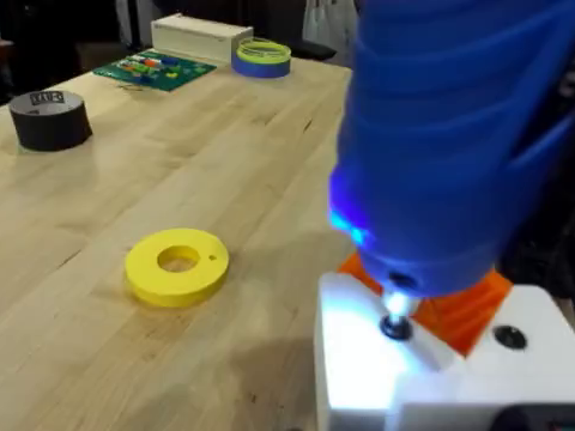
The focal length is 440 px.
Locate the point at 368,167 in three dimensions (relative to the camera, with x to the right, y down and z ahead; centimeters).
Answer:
(2.0, -1.2, 10.7)

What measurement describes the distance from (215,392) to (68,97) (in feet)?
1.525

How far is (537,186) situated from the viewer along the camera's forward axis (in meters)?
0.106

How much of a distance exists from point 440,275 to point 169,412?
0.239 m

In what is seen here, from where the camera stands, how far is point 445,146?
3.76 inches

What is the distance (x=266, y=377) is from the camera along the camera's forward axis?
12.55 inches

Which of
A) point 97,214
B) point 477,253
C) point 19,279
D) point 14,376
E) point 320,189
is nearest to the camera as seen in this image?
point 477,253

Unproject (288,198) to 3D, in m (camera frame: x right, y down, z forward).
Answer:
(0.001, -0.021, 0.516)

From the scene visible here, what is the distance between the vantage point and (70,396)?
297 millimetres

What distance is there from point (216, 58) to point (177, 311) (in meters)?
0.688

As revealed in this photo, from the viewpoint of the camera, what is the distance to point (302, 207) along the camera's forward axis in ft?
1.647

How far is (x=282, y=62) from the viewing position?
0.861m

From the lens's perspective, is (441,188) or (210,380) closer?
(441,188)

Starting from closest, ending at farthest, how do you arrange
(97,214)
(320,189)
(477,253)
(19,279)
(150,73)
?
(477,253)
(19,279)
(97,214)
(320,189)
(150,73)

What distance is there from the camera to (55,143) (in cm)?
56.0

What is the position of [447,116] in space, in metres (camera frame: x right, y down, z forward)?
(0.034, -0.021, 0.093)

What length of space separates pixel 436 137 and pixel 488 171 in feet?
0.048

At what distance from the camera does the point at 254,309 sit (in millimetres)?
372

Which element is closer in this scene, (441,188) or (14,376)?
(441,188)

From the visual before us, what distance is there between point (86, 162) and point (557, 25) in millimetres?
552

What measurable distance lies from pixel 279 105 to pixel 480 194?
0.677 metres

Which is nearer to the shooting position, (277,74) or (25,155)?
(25,155)

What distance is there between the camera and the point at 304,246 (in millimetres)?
447
